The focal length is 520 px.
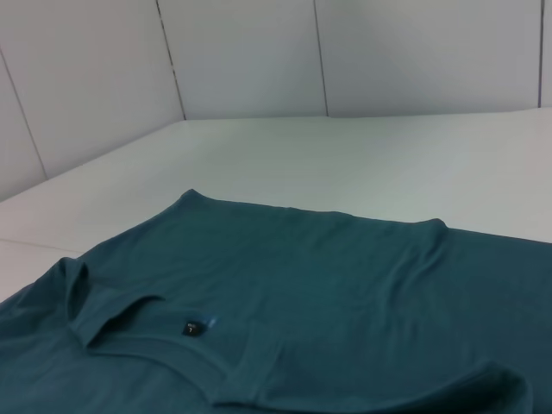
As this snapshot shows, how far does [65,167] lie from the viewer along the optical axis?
1.017m

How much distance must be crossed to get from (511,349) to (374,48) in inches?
27.81

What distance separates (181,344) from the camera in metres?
0.438

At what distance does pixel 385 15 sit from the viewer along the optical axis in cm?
92.4

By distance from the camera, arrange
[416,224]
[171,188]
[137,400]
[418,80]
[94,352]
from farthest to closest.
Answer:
[418,80] > [171,188] > [416,224] > [94,352] > [137,400]

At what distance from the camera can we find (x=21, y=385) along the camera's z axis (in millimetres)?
428

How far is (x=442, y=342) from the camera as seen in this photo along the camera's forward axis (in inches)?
15.27

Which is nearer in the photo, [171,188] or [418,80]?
[171,188]

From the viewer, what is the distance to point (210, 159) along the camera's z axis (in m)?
0.931

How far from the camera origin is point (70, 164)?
1.024 m

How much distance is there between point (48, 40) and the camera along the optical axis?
0.942m

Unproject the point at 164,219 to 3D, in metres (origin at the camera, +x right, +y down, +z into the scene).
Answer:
(-0.157, 0.014, 0.702)

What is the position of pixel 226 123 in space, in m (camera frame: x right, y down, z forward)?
(-0.121, -0.189, 1.156)

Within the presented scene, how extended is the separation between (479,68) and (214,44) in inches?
20.90

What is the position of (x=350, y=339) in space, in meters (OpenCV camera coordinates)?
(0.054, 0.101, 0.407)

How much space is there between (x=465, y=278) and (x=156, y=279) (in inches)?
12.09

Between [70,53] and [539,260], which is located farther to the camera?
[70,53]

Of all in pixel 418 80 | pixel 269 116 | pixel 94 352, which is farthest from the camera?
pixel 269 116

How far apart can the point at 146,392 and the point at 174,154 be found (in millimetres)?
663

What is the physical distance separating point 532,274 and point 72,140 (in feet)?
2.825

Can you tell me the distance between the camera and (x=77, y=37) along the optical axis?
0.986 meters

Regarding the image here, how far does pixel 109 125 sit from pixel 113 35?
0.579 ft

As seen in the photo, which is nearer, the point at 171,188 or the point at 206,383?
the point at 206,383
